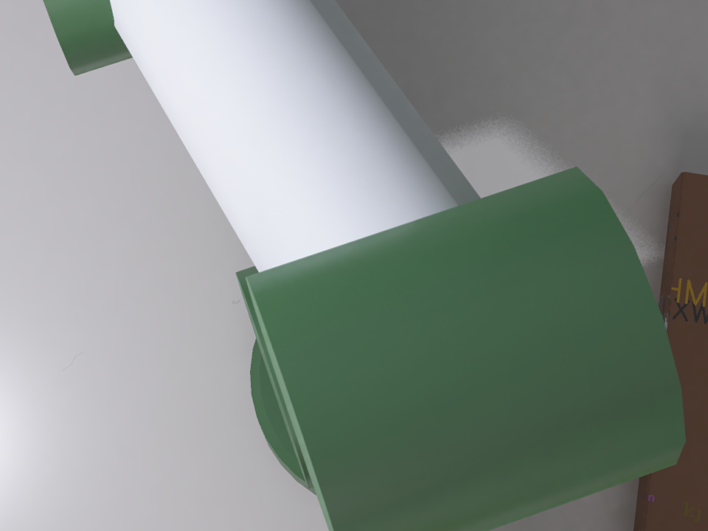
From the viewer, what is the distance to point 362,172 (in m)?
0.40

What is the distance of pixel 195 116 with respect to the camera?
1.443ft

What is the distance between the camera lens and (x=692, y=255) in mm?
646

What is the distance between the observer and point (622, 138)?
2.228 feet

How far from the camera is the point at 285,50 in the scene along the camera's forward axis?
16.86 inches

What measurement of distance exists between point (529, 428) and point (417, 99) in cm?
34.3

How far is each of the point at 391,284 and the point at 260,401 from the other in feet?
0.85

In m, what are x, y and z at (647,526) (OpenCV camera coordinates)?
(0.120, 0.106, 0.618)

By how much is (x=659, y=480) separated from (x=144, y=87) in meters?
0.28

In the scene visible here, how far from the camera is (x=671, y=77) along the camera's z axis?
0.69 metres

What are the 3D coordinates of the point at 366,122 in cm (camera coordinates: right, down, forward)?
(0.3, -3.9, 41.1)

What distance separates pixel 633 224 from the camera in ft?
2.20

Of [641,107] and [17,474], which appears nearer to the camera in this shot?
[17,474]

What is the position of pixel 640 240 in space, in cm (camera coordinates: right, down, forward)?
(12.6, -1.1, 66.8)

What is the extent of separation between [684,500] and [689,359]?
0.193ft

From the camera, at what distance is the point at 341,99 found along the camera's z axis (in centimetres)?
41.6

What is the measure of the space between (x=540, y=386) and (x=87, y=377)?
0.33m

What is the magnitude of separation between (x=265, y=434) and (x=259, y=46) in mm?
225

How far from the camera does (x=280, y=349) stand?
1.172 feet
